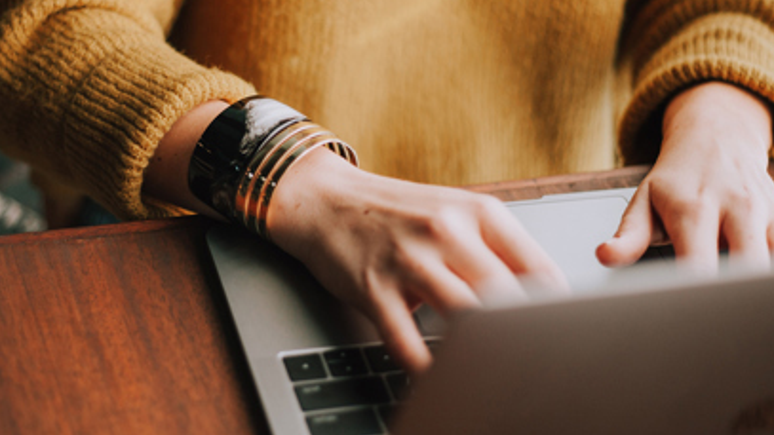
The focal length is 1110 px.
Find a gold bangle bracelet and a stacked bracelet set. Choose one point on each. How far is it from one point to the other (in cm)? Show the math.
Gold bangle bracelet: pixel (278, 166), depth ≈ 52.8 cm
Stacked bracelet set: pixel (253, 156), depth ≈ 53.0 cm
Offset in the image plane ≈ 1.3 cm
Depth offset = 53.0 − 52.8 = 0.2 cm
Distance = √(offset in the image plane² + depth offset²) = √(1.3² + 0.2²) = 1.3 cm
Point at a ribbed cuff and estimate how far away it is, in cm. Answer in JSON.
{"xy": [721, 63], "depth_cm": 65.3}
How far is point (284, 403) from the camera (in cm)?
44.1
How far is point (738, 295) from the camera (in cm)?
35.6
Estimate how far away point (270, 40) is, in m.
0.742
